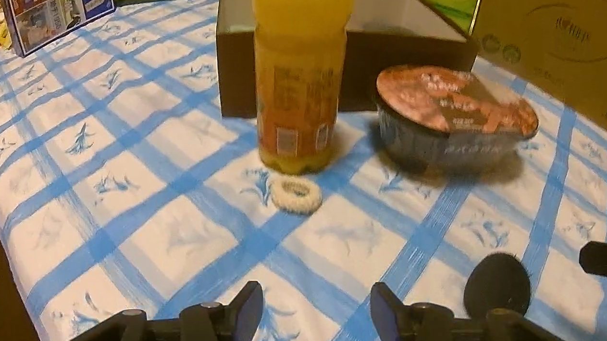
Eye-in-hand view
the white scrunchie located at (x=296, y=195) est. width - 5.2 centimeters.
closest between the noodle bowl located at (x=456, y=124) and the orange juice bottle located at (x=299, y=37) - The orange juice bottle.
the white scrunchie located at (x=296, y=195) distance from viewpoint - 36.4 centimeters.
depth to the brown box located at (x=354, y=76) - 42.5 centimeters.
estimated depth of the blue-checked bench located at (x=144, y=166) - 37.6 centimeters.
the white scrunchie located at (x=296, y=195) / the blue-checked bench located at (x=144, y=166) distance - 18.0 centimeters.
